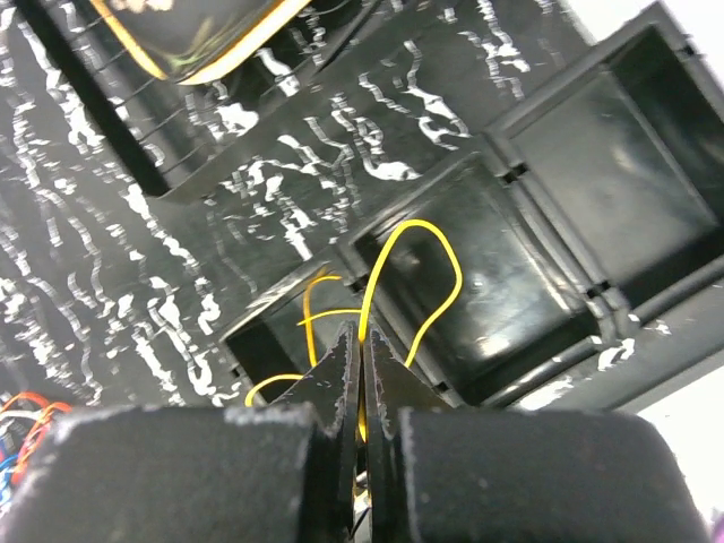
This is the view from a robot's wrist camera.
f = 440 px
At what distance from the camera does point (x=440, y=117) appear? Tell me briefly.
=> 14.0 inches or so.
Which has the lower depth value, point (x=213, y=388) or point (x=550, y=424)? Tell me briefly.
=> Pretty sure it's point (x=550, y=424).
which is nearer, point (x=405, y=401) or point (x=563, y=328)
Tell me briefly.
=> Point (x=405, y=401), I think.
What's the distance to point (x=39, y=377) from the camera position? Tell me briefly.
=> Its depth is about 17.9 inches.
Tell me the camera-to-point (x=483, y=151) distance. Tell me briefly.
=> About 10.9 inches from the camera.
